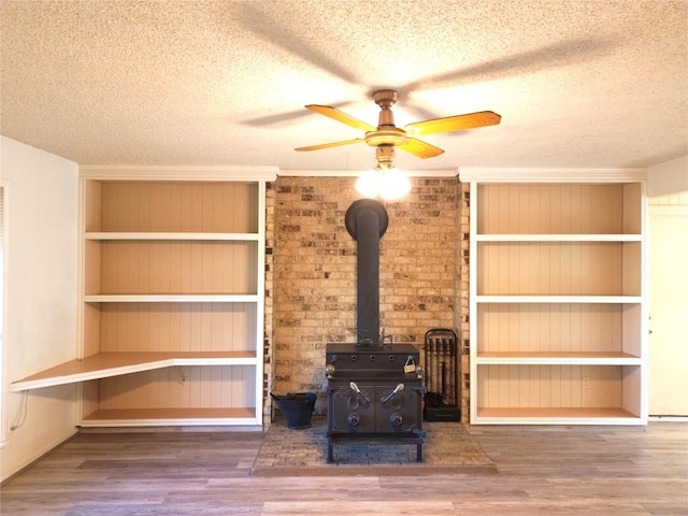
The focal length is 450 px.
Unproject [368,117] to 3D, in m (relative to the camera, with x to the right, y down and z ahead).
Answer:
(0.14, -0.81, 2.60)

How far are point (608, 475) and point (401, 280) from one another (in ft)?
7.18

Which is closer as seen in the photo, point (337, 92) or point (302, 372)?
point (337, 92)

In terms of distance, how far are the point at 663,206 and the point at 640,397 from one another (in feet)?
5.86

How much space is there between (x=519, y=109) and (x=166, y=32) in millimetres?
1806

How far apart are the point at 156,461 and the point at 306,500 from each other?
131 centimetres

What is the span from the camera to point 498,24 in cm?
160

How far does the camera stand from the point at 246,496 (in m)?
2.91

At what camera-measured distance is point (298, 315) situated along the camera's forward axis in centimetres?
434

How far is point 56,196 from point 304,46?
2.92 metres

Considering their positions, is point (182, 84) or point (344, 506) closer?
point (182, 84)

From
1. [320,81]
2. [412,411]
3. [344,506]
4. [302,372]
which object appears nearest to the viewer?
[320,81]

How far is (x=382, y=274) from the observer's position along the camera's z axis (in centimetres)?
434

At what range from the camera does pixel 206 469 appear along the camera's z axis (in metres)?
3.29

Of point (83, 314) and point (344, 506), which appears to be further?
point (83, 314)

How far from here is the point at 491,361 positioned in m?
4.02

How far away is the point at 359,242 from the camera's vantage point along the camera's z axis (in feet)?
13.6

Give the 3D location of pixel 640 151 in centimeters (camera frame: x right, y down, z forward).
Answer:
(221, -80, 338)

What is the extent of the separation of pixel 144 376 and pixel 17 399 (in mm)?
1175

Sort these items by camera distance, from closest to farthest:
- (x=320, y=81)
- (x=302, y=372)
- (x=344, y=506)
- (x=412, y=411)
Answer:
(x=320, y=81)
(x=344, y=506)
(x=412, y=411)
(x=302, y=372)

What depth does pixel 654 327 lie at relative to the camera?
14.3 feet

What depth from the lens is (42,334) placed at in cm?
348

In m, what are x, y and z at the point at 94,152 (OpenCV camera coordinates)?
(-1.95, -0.82, 3.53)
